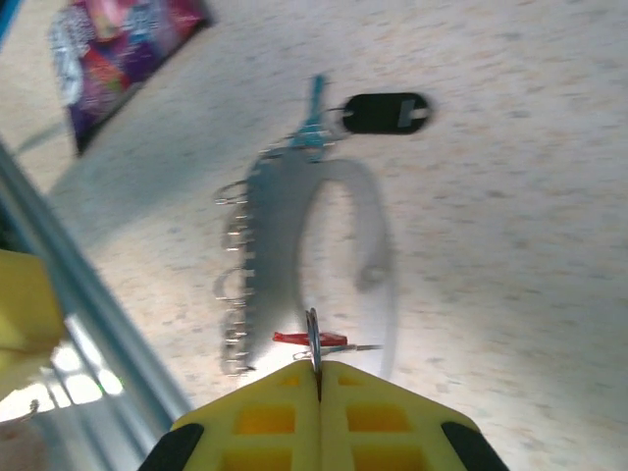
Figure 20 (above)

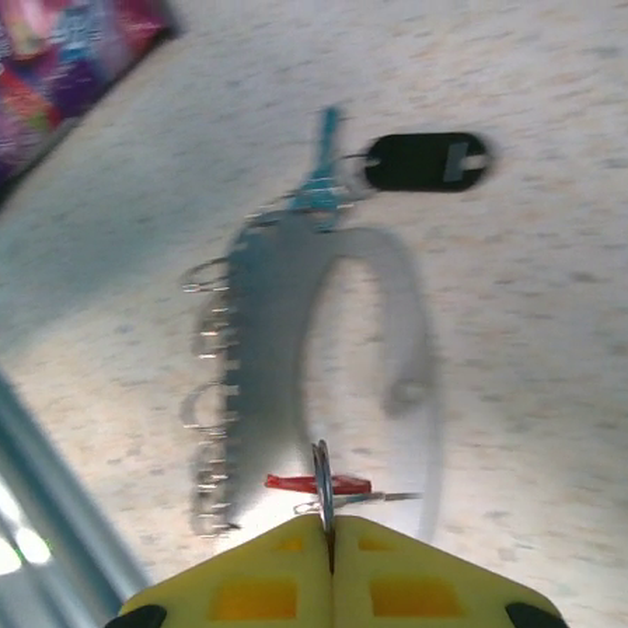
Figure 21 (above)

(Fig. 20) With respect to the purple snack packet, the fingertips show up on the right side of the frame.
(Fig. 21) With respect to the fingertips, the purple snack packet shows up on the left side of the frame.
